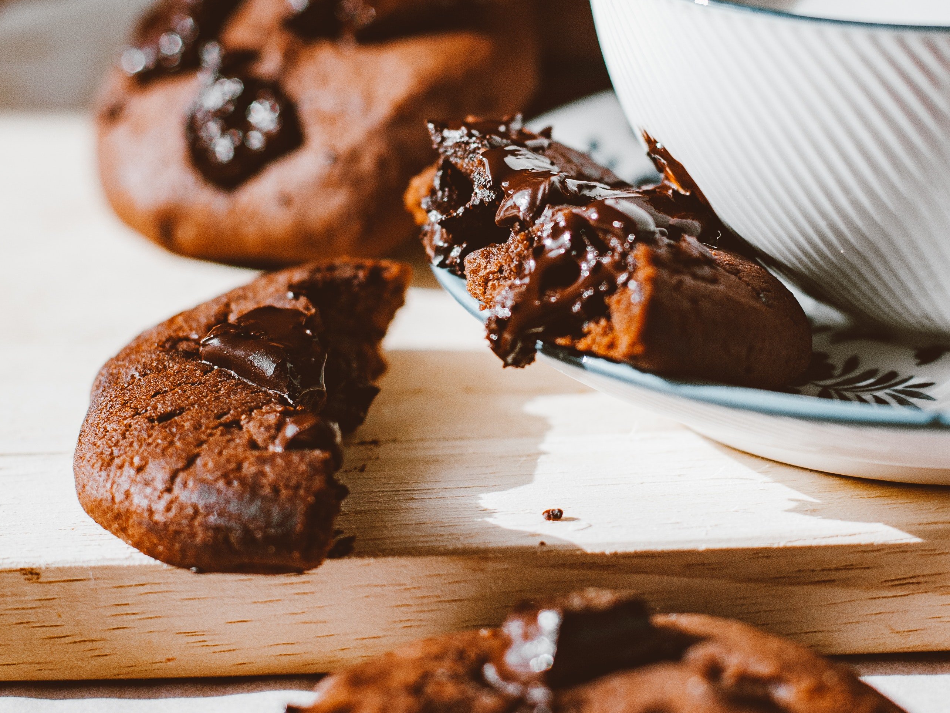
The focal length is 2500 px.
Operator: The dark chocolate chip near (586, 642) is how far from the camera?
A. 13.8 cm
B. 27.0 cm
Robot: B
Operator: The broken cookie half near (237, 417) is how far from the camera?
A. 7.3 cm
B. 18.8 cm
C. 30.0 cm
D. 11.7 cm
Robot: C
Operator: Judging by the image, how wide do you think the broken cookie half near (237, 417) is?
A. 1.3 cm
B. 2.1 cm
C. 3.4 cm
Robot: C
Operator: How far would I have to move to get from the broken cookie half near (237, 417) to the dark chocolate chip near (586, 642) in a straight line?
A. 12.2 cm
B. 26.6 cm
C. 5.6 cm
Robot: C
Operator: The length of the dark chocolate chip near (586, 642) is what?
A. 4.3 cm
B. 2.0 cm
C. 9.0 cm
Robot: B
